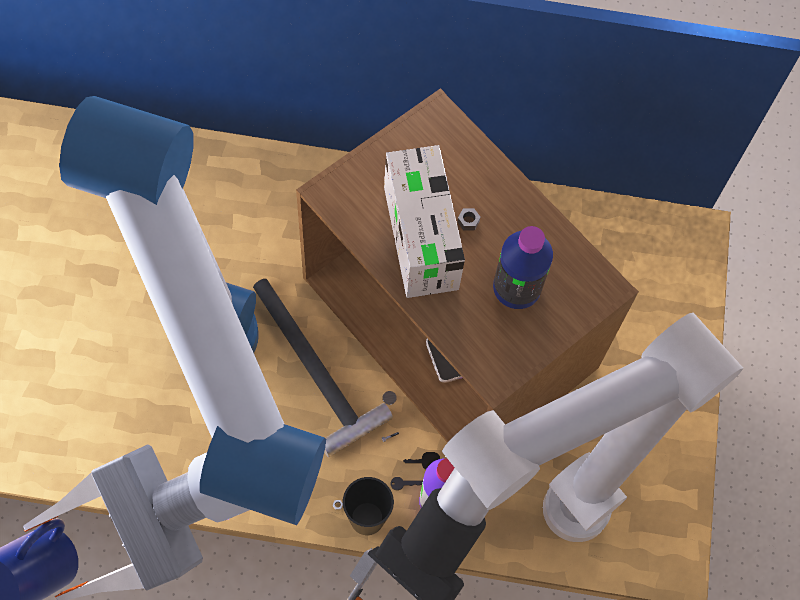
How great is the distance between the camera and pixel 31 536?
137.3 cm

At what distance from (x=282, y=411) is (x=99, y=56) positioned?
2.247 feet

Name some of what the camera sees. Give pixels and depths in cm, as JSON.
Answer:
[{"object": "hammer", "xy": [322, 377], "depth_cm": 185.2}, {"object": "key", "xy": [425, 459], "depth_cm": 183.1}]

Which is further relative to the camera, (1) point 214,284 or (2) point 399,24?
(2) point 399,24

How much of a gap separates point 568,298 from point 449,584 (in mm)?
431

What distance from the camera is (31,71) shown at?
2.153m

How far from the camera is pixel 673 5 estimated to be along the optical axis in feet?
9.866

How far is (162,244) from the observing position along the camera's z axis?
1231mm

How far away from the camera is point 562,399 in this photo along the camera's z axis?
134.0 cm

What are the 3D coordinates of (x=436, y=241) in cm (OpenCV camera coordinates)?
(4.5, -7.2, 155.1)

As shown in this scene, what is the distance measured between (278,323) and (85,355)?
0.290 meters

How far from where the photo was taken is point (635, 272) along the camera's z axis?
1.966 metres

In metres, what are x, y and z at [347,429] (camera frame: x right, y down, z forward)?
(-0.076, 0.186, 1.821)

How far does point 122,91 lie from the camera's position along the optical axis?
7.107 ft

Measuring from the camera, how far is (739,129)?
1976 mm

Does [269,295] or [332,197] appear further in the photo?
[269,295]

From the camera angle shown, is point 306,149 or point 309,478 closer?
point 309,478

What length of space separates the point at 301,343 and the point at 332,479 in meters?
0.207
